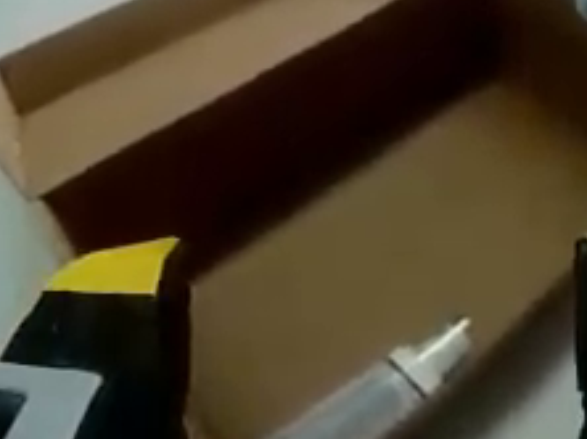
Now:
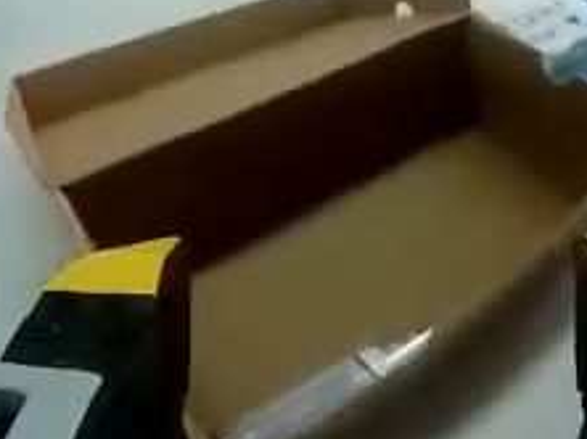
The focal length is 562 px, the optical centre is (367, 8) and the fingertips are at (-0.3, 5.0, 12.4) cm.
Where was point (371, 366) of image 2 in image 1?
[403, 367]
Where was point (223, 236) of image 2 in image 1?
[231, 226]
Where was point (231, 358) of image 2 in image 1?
[248, 365]
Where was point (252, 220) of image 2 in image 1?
[265, 200]
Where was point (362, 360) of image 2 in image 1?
[394, 361]
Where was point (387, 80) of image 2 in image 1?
[405, 29]
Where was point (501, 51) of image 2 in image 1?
out of view
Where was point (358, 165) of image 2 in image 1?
[381, 127]
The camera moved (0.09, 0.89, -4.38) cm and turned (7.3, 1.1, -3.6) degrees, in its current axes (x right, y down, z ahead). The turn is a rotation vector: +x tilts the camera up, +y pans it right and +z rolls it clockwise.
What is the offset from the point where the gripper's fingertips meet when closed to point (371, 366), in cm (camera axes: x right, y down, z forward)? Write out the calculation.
Match in image 1: (403, 367)
Lens distortion: large, but it has little effect on this depth
With the camera's turn undone = (403, 367) rotated by (-7.3, -1.1, 3.6) degrees = (368, 478)
Parallax in y = 478 - 366 = 112 px
Pixels from centre = 478 - 8 = 470 px
Depth = (focal length · move down - pixels from centre · move ahead) / parallax = (562 · 0.89 - 470 · (-4.38)) / 112 = (500.18 - (-2058.6)) / 112 = 2558.78 / 112 = 22.8 cm
Right of the camera ≈ 0.2 cm
Down from the camera ≈ 17.0 cm
Offset = (right, down, depth) - fingertips = (0.2, 17.0, 22.8) - (-0.3, 5.0, 12.4) = (0.5, 12.0, 10.4) cm
Would the fingertips close on that exact spot? no
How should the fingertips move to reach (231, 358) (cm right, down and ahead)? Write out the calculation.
Match in image 1: (248, 365)
Lens distortion: large, but it has little effect on this depth
With the camera's turn undone = (248, 365) rotated by (-7.3, -1.1, 3.6) degrees = (198, 467)
Parallax in y = 467 - 358 = 109 px
Pixels from centre = 467 - 8 = 459 px
Depth = (focal length · move down - pixels from centre · move ahead) / parallax = (562 · 0.89 - 459 · (-4.38)) / 109 = (500.18 - (-2010.42)) / 109 = 2510.6 / 109 = 23.0 cm
Right of the camera ≈ -6.7 cm
Down from the camera ≈ 17.1 cm
Offset = (right, down, depth) - fingertips = (-6.7, 17.1, 23.0) - (-0.3, 5.0, 12.4) = (-6.4, 12.1, 10.6) cm
Would the fingertips close on that exact spot? no
